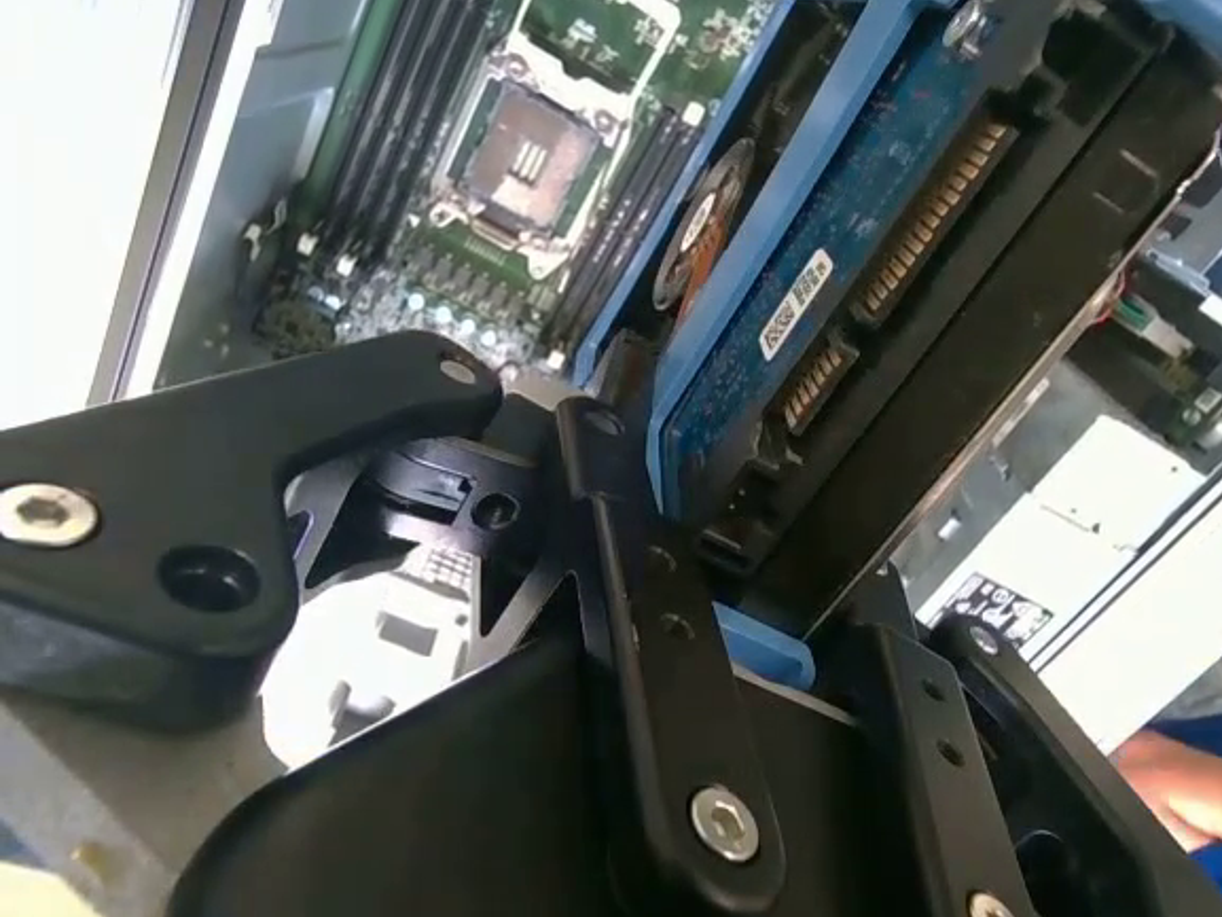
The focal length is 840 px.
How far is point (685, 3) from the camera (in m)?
0.387
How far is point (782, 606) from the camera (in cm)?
11.1
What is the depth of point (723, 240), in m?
0.147
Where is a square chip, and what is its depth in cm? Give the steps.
Location: (534, 151)
Edges: (498, 220), (554, 108)
Apparent size = sqrt((554 - 498)^2 + (220 - 108)^2) = 125 px
True size: about 6.2 cm
Distance = focal length * true size / apparent size = 840 * 6.2 / 125 = 41.7 cm
